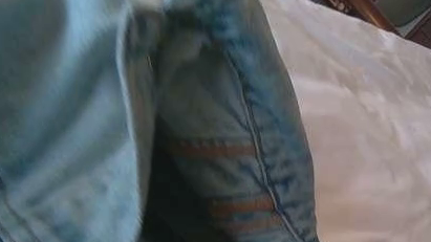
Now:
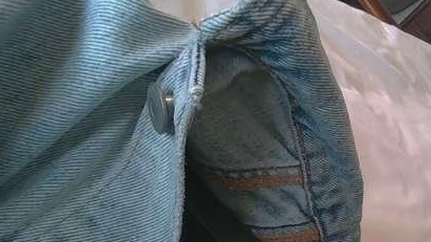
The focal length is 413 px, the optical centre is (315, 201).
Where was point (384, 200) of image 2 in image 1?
[371, 186]
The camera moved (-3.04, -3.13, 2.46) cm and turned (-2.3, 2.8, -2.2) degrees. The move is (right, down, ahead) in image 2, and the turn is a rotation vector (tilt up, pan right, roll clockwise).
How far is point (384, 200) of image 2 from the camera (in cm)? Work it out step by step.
In image 1: (371, 186)
Lens distortion: small
Without the rotation = (371, 186) rotated by (2.3, -2.8, 2.2) degrees = (352, 171)
Disparity in x = 352 − 384 = -32 px
Pixels from centre = 352 − 315 = 37 px
Depth = (focal length × move right − pixels from centre × move ahead) / disparity = (413 × (-3.04) − 37 × 2.46) / (-32) = (-1255.52 − 91.02) / (-32) = -1346.54 / (-32) = 42.1 cm
